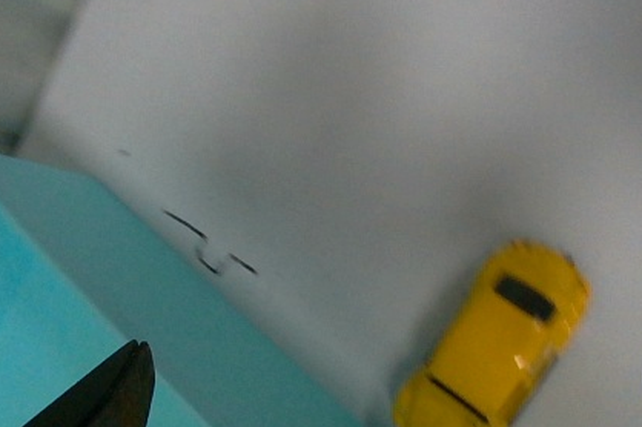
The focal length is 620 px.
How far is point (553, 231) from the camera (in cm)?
27.1
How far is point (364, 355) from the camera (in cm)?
30.8
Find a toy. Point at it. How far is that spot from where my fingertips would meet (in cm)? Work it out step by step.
Where the fingertips would meet: at (388, 345), depth ~ 10.2 cm
Toy: at (496, 354), depth ~ 23.9 cm
Ahead = object depth - fingertip depth = 23.9 - 10.2 = 13.7 cm
Right of the fingertips ~ 5.5 cm
Down from the fingertips ~ 3.2 cm
Distance = sqrt(ahead**2 + right**2 + down**2) = sqrt(13.7**2 + 5.5**2 + 3.2**2) = 15.1 cm
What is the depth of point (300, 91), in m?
0.33
